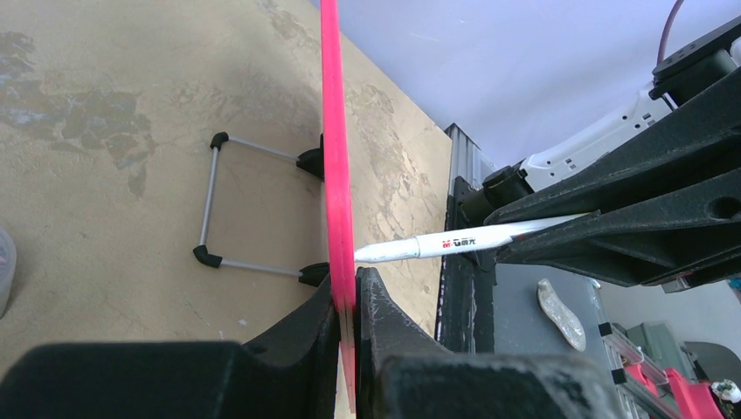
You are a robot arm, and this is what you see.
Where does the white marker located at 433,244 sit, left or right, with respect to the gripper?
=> Right
